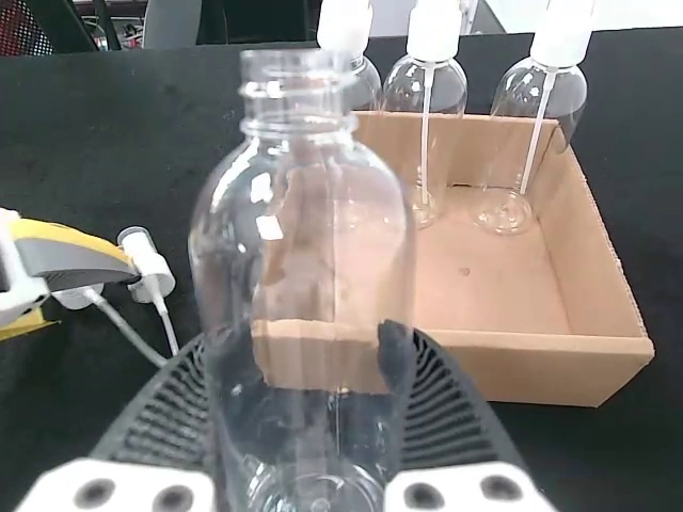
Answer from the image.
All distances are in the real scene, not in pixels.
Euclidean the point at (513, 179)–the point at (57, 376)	9.7 in
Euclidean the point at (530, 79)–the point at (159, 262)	7.8 in
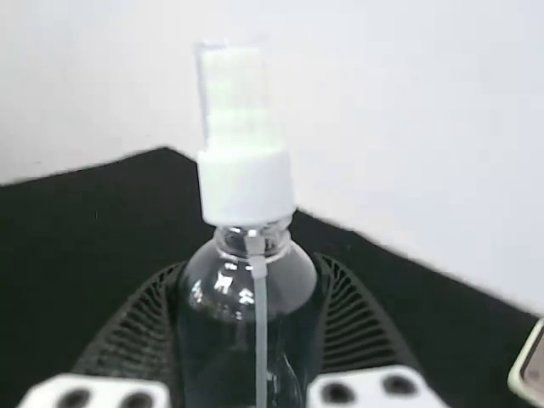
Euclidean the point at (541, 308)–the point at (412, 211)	5.0 in
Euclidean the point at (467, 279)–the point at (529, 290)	1.8 in
